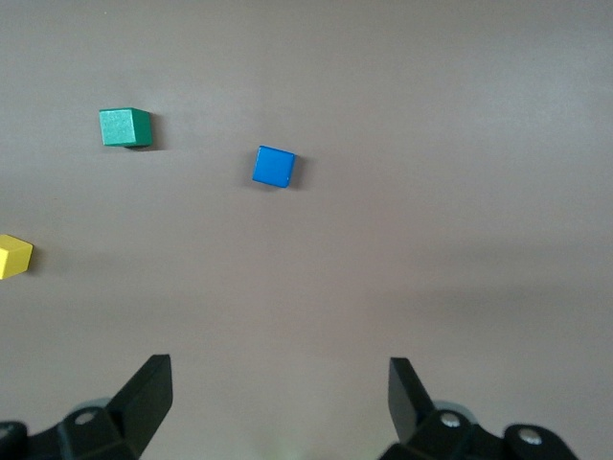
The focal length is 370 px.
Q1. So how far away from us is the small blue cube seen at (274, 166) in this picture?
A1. It's roughly 50.9 centimeters from the lens.

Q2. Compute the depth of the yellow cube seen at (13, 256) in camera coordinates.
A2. It's 56.5 centimeters away.

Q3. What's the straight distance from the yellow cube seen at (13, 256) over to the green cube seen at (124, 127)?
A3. I get 27.3 centimeters.

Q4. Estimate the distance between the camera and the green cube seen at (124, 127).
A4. Roughly 51.5 centimeters from the viewpoint.

